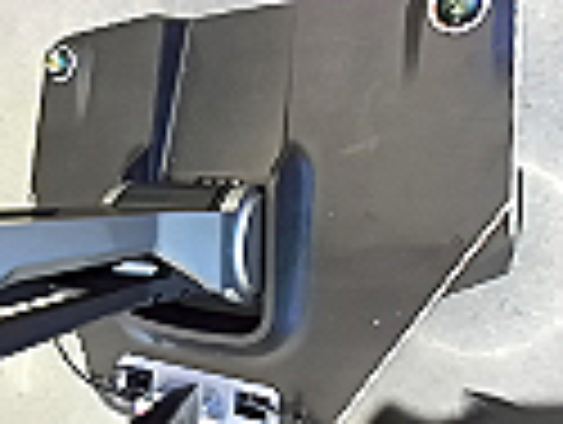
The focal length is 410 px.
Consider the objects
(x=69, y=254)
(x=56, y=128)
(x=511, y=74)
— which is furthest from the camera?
(x=56, y=128)

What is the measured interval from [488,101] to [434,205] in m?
0.109

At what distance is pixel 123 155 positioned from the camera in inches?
21.47

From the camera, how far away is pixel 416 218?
0.399 m

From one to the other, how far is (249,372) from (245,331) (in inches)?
1.87

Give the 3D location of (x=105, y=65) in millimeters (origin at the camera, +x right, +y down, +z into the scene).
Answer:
(-251, -210, 577)

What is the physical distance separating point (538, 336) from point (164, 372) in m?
0.549

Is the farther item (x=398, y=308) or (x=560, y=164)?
(x=560, y=164)

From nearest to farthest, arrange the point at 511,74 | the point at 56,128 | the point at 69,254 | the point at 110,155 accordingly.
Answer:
1. the point at 69,254
2. the point at 511,74
3. the point at 110,155
4. the point at 56,128

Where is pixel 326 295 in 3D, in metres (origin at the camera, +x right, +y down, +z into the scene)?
(0.046, 0.085, 0.416)

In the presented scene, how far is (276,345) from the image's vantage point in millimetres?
428

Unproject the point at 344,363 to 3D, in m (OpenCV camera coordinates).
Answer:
(0.062, 0.150, 0.405)

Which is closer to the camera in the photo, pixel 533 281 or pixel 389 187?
pixel 389 187

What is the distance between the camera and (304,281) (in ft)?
1.391

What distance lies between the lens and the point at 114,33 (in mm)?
576

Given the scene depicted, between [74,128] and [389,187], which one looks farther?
[74,128]

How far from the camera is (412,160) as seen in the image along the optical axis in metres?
0.406

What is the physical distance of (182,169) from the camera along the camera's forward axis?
1.782 feet

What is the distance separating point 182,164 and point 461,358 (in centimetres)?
53.3

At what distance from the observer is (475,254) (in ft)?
1.250

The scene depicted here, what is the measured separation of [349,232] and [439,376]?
0.408 meters

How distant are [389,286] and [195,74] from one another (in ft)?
1.255

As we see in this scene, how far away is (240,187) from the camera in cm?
39.9
